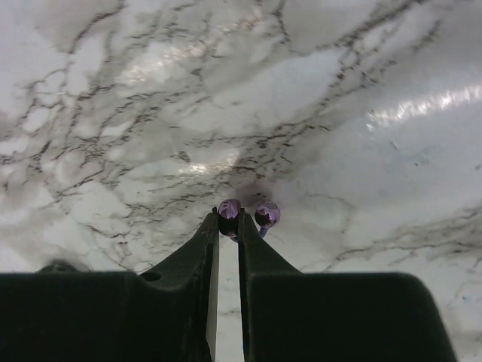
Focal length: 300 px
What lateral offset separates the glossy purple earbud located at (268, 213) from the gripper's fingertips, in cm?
right 1.9 cm

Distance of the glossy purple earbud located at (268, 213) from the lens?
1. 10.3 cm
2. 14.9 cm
2

